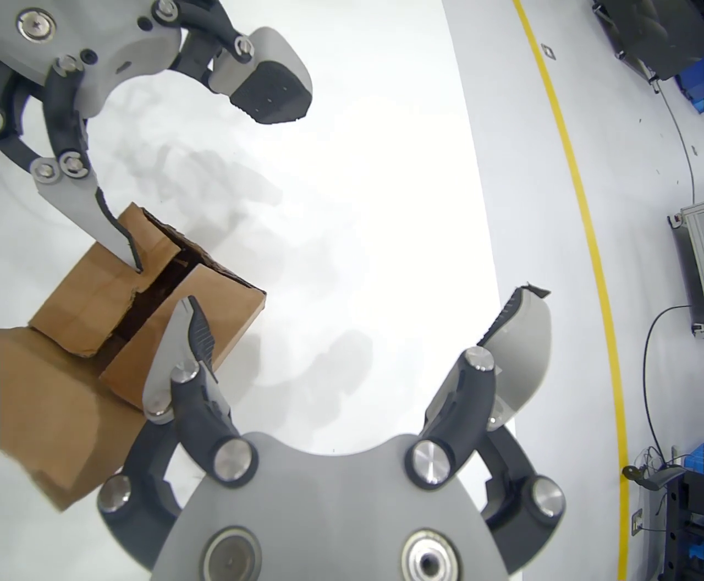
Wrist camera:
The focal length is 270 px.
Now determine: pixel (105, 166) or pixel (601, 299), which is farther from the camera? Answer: That would be pixel (601, 299).
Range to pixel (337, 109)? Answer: It's 277 mm away.
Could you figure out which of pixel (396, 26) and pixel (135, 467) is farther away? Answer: Looks like pixel (396, 26).
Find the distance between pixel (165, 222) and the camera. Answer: Estimated at 215 mm.
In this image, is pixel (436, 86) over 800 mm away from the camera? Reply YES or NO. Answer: NO
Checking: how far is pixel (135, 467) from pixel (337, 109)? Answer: Best guess: 316 mm.
